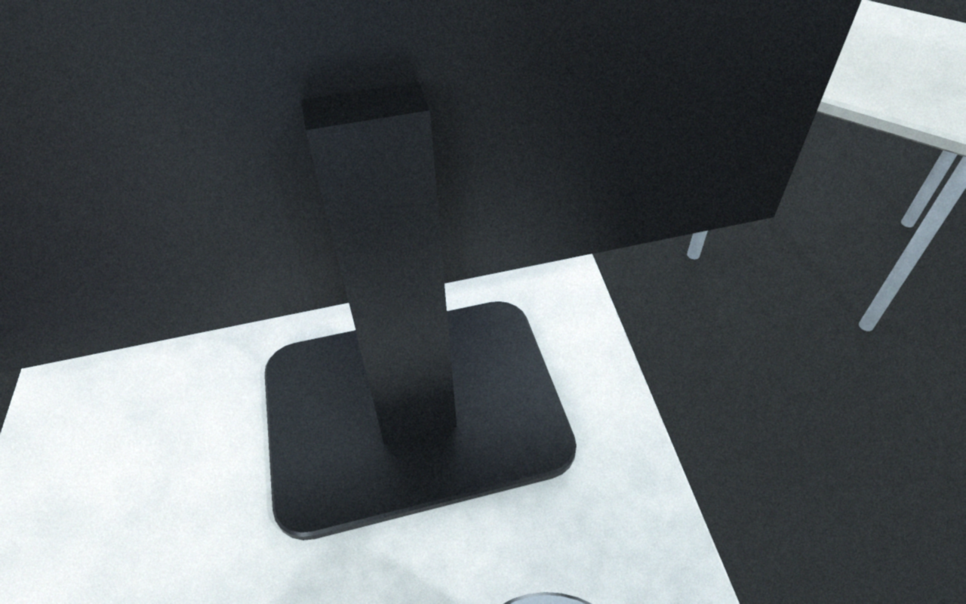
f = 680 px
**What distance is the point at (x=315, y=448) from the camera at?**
Around 494 millimetres

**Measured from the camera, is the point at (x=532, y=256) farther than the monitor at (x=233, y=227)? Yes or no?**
Yes

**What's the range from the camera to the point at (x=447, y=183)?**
Around 368 millimetres

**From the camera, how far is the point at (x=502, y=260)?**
Around 424 millimetres

